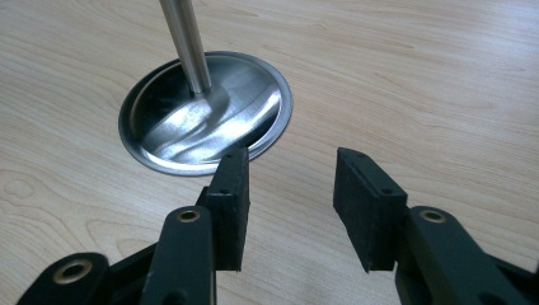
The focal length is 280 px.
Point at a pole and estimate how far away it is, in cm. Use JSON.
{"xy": [184, 43], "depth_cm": 19.3}
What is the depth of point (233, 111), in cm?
22.5
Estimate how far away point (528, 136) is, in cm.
20.9
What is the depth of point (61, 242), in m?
0.173
